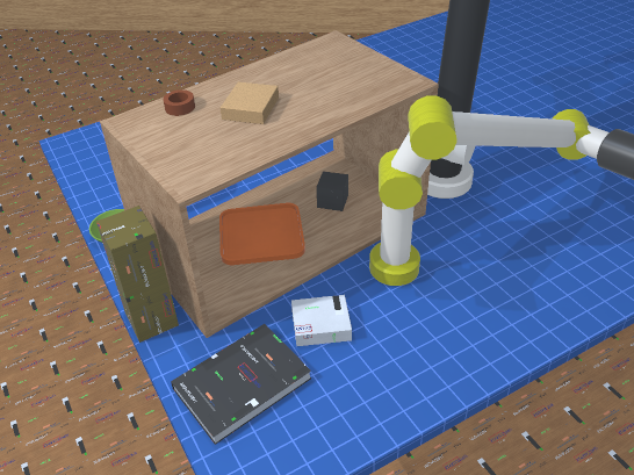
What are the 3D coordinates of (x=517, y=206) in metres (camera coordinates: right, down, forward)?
(0.378, -0.060, 1.292)

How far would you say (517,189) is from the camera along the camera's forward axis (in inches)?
52.27

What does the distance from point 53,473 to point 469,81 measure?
4.917 feet

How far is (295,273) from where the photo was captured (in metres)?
1.162

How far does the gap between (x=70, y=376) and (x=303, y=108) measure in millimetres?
1412

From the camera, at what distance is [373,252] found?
3.801ft

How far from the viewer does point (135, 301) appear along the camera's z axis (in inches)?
39.82

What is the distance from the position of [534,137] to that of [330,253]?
393 millimetres

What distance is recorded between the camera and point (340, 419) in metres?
0.962

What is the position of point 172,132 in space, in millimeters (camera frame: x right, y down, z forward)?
(-221, -160, 1011)

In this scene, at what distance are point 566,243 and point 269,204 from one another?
538 mm

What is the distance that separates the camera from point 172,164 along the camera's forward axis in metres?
0.951

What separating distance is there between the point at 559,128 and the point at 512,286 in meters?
0.284

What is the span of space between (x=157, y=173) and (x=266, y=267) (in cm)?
31.0

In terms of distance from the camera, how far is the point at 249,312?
3.634ft

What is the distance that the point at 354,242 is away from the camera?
1.216 meters

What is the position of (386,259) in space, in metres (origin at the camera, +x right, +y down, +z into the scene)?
(0.115, 0.036, 1.134)

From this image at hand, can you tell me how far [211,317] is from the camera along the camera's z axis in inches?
43.01
